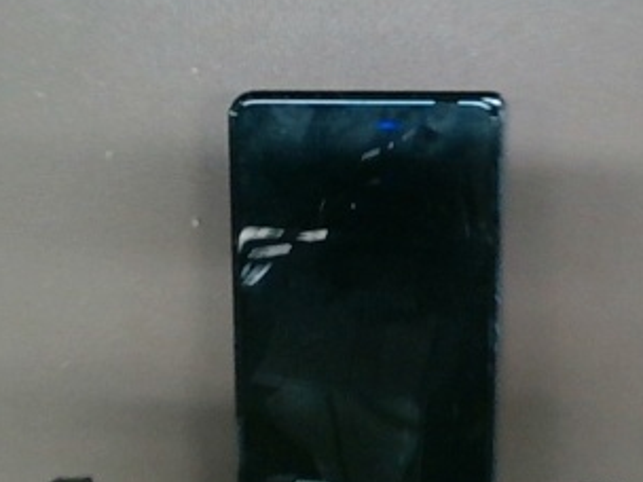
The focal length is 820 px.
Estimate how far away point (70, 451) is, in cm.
23.3
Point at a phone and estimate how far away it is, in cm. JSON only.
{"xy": [366, 193], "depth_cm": 20.4}
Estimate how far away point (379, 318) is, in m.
0.208
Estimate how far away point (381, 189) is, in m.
0.204
